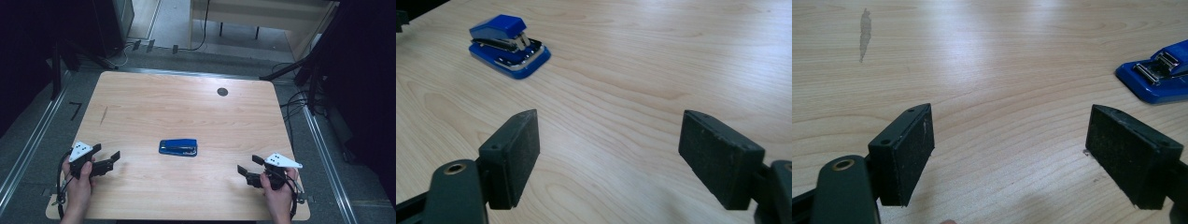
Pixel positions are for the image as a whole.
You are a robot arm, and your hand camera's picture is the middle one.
Subtracting the depth of the spot at pixel column 545, row 137 from that of the stapler located at column 508, row 45 gives 6.7 centimeters.
The stapler located at column 508, row 45 and the spot at pixel column 483, row 46 sit about 6.1 centimeters from each other.
Of the spot at pixel column 423, row 72 and the spot at pixel column 610, row 42, the one sitting further away is the spot at pixel column 423, row 72.
For the spot at pixel column 445, row 170 versus the spot at pixel column 460, row 122, the deeper object is the spot at pixel column 460, row 122.
Going straight from the spot at pixel column 460, row 122 to the spot at pixel column 423, row 72 covers 15.5 centimeters.
The camera sees the spot at pixel column 483, row 46 at a depth of 27.9 centimeters.
